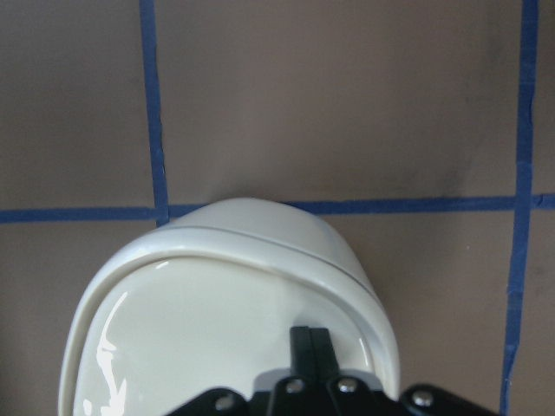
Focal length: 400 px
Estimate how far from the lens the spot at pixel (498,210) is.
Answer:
265 mm
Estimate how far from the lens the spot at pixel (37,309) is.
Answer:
307 mm
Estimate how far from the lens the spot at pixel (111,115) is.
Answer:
275 mm
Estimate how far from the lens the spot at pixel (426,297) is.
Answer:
279 mm
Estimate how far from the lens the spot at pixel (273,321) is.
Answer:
161 mm
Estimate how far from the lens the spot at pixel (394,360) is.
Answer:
159 mm
